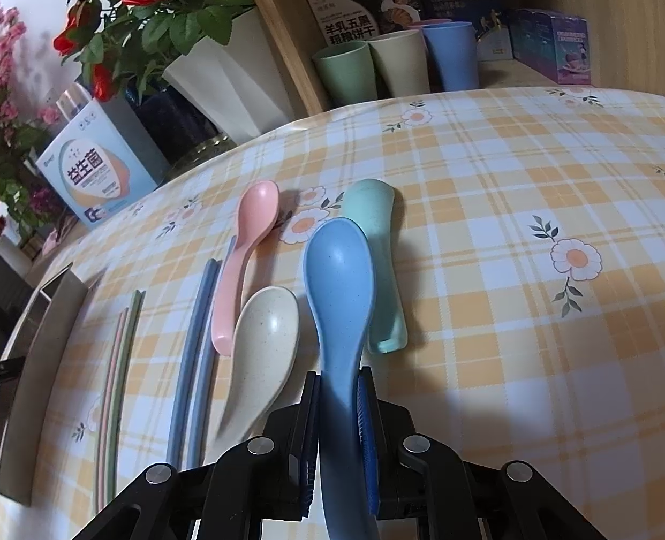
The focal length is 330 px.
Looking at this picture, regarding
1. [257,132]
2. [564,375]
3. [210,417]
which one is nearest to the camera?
[564,375]

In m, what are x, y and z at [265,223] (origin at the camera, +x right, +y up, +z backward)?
(-0.049, 0.034, -0.237)

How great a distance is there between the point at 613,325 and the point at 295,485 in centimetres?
14.7

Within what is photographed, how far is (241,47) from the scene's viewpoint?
0.32 meters

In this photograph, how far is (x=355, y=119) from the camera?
33.7cm

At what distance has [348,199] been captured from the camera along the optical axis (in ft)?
0.71

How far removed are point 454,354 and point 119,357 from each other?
235 millimetres

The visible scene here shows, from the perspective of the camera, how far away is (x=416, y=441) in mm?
72

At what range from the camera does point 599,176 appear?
173 mm

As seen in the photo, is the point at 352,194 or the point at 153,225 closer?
the point at 352,194

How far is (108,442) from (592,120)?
0.49 metres

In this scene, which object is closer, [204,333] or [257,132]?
[204,333]

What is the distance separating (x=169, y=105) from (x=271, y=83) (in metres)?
0.34

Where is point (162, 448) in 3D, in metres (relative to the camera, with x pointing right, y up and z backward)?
(-0.095, -0.096, -0.146)

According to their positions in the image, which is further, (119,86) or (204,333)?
(119,86)

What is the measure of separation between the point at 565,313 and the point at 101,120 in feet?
2.26

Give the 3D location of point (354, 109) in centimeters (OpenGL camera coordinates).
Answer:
(2.4, 18.9, -35.6)

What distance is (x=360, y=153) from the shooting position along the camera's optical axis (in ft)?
0.95

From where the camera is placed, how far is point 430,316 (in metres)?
0.15

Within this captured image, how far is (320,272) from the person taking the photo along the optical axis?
0.499 feet

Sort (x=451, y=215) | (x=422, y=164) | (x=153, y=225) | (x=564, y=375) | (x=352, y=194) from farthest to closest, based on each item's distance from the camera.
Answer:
(x=153, y=225)
(x=422, y=164)
(x=352, y=194)
(x=451, y=215)
(x=564, y=375)

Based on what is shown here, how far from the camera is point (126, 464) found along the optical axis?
0.14 m

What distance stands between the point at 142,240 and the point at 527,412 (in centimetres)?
40.6
